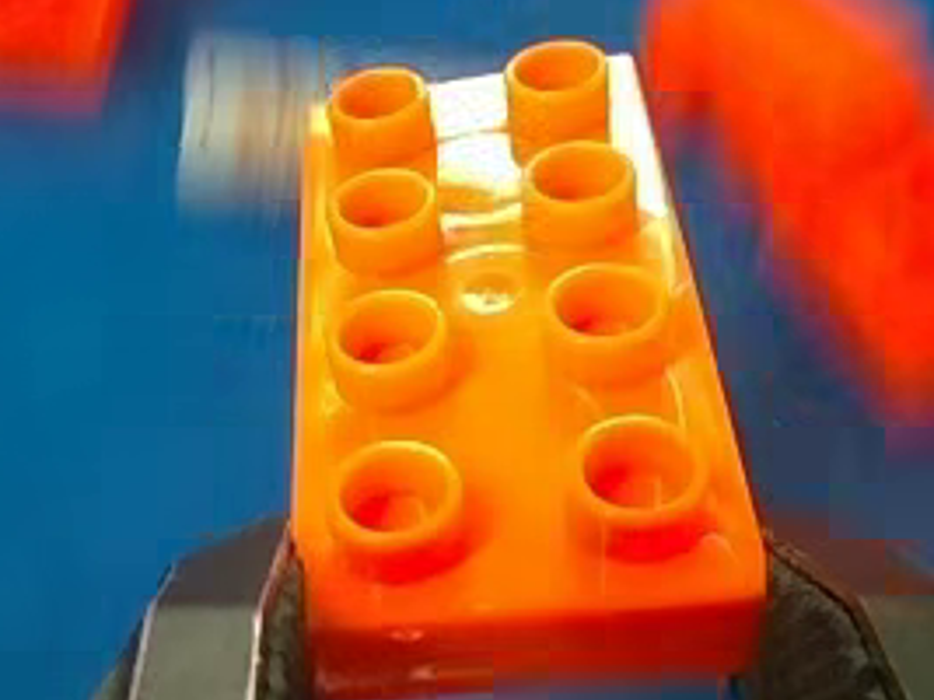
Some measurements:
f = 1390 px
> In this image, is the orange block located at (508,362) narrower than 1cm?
No.
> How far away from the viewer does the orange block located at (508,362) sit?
100mm.
